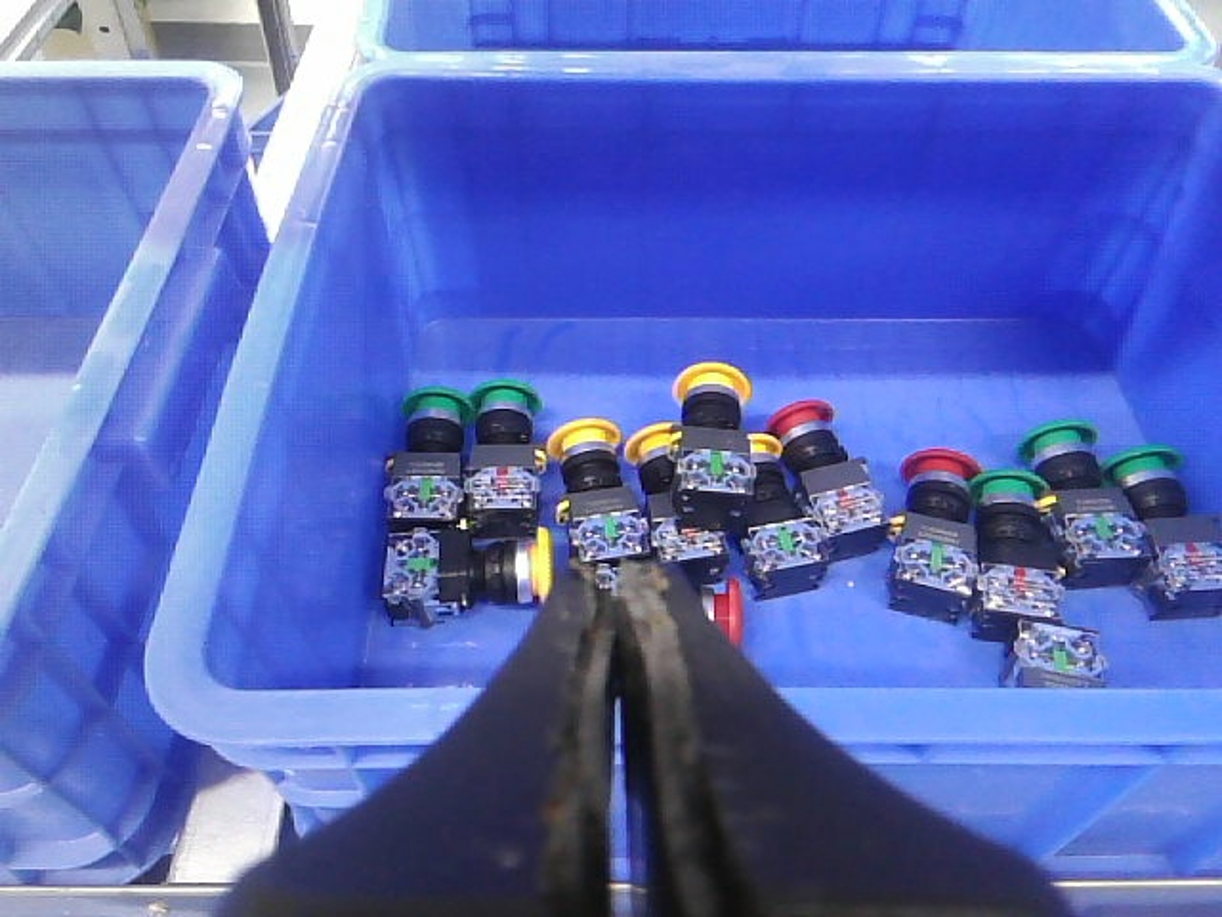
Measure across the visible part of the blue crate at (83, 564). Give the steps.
Actual size ~ 34.6 cm
Edges: (133, 67), (133, 875)
Apparent size = 875 - 67 = 808 px
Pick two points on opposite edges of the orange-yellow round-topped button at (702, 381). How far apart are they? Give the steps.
Actual size ~ 3.8 cm
Edges: (675, 381), (751, 383)
Apparent size = sqrt((751 - 675)**2 + (383 - 381)**2) = 76 px
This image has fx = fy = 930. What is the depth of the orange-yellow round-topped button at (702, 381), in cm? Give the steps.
Depth = focal length * actual size / apparent size = 930 * 3.8 / 76 = 46.5 cm
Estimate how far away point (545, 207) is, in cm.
49.4
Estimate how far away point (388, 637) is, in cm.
42.3
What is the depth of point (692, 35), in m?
0.759
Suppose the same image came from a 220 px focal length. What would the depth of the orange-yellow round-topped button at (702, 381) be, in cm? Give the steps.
Depth = focal length * actual size / apparent size = 220 * 3.8 / 76 = 11.0 cm
